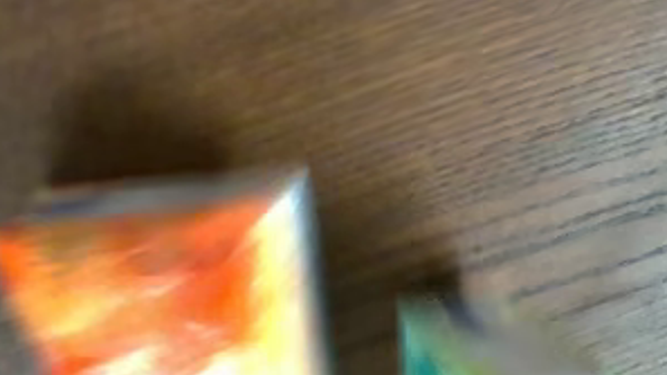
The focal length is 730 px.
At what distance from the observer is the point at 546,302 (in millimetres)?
175

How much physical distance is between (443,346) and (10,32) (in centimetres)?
10.0

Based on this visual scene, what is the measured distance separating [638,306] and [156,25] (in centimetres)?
12.9

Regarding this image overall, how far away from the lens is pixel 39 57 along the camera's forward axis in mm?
152

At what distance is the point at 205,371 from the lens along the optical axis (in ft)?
0.462

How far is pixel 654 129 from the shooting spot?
0.163 m

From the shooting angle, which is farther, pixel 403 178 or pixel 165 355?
pixel 403 178

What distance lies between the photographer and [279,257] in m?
0.139

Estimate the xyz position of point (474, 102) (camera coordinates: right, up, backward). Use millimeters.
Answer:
(31, 19, -159)

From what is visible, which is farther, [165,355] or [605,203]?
[605,203]

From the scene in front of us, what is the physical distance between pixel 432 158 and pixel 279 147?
0.033 metres

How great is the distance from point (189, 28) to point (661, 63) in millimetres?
101

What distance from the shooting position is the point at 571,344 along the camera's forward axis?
7.05 inches

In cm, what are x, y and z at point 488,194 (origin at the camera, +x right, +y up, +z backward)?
(3.6, -0.1, -16.6)

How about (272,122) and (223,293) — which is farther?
(272,122)

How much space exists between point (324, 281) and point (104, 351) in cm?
4.9

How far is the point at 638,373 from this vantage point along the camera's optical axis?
184 millimetres

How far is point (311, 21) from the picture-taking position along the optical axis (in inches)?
6.00

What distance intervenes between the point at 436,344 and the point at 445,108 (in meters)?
0.051

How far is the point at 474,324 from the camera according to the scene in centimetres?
16.2

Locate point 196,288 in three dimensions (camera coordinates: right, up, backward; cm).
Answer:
(-2.3, -1.8, -13.3)
